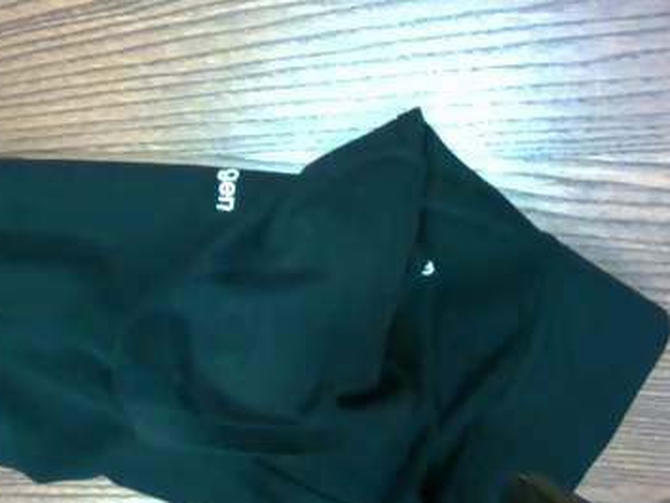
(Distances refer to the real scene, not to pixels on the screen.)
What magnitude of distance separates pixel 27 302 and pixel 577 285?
29.1 centimetres

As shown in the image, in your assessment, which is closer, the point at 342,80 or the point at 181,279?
the point at 181,279

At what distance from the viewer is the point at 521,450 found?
1.030 ft

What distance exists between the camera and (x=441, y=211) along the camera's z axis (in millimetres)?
316

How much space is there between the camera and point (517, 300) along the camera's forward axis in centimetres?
31.1

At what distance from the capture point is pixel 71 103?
1.152ft

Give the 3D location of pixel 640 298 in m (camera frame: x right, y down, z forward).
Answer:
(0.140, 0.023, 0.310)

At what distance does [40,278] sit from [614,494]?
1.064ft

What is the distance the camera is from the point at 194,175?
33.0 cm

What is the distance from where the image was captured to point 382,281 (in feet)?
0.995

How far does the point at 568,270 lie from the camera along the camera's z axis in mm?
310

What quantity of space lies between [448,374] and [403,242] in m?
0.070

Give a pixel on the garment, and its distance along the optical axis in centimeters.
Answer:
[112,319], 32.1 centimeters

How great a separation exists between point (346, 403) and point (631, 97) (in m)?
0.203

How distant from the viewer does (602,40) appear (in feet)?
1.069

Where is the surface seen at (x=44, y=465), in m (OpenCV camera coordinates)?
(-0.172, 0.127, 0.338)

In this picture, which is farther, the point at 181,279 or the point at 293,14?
the point at 293,14
